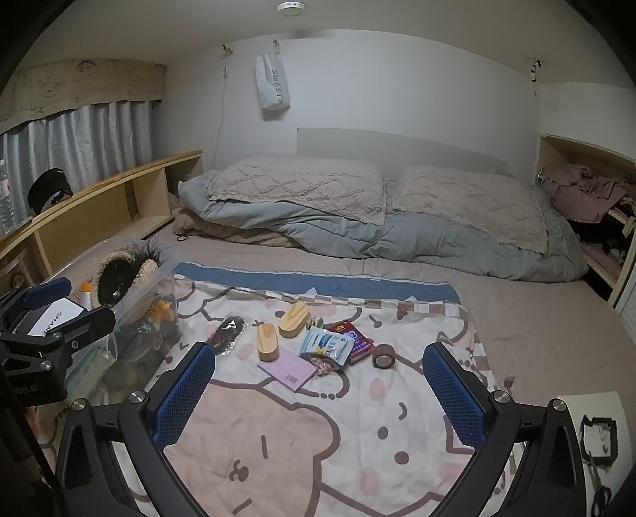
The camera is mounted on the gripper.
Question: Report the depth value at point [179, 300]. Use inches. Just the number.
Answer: 22.2

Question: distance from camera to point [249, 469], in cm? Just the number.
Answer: 25.1

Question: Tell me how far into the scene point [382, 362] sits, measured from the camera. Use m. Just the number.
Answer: 0.418

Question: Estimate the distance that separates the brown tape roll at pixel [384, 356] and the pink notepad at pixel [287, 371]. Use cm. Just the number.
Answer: 17.6

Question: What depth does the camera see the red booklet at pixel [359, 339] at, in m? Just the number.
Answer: 0.461

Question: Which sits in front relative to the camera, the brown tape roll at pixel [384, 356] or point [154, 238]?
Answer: brown tape roll at pixel [384, 356]

